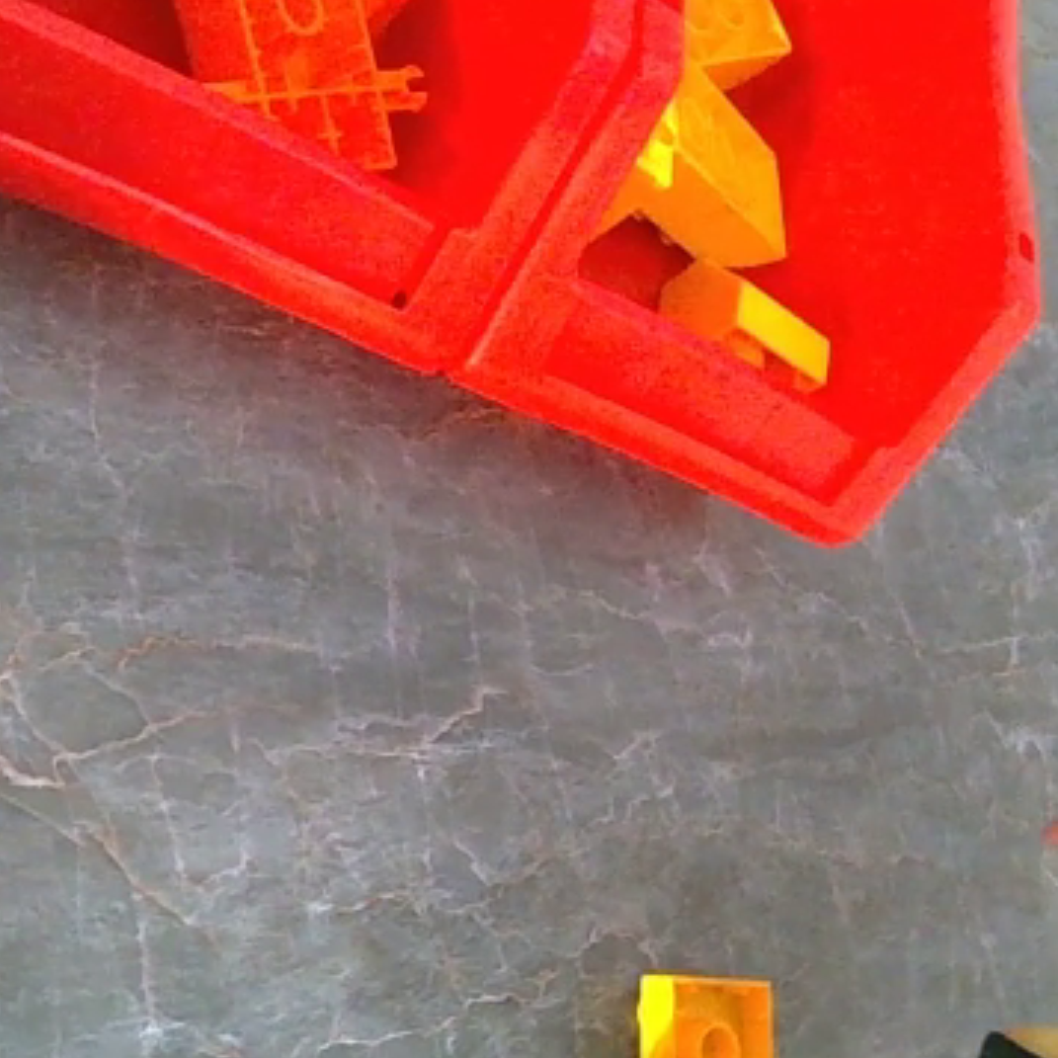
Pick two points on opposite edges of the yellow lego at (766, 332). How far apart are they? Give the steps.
True size ≈ 4.4 cm
Edge pixels: (671, 280), (827, 365)
Apparent size = √((827 - 671)² + (365 - 280)²) = 178 px
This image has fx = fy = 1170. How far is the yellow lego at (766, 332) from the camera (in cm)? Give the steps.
Distance from the camera = focal length × true size / apparent size = 1170 × 4.4 / 178 = 28.9 cm
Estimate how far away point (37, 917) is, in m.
0.20
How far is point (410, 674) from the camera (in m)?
0.25
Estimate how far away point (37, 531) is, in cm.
21.1
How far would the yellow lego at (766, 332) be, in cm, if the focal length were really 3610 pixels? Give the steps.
Distance from the camera = focal length × true size / apparent size = 3610 × 4.4 / 178 = 89.2 cm
